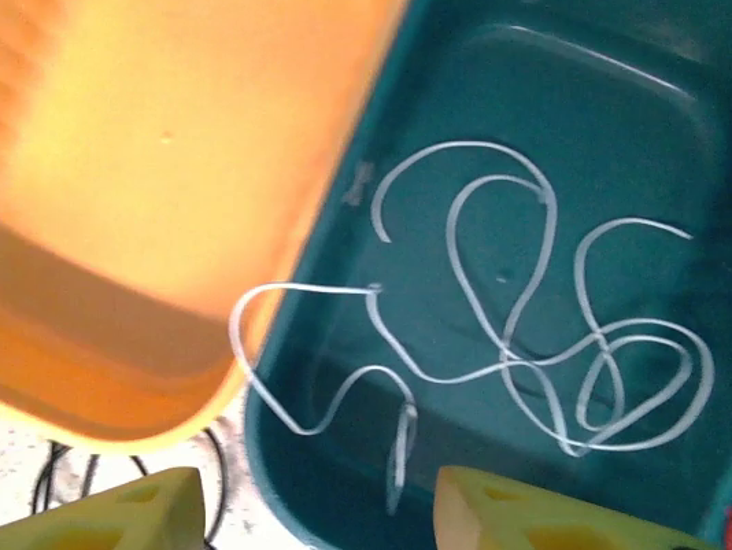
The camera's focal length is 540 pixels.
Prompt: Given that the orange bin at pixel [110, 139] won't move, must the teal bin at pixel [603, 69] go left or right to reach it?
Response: left

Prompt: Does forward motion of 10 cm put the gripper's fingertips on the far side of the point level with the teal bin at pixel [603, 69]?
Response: no

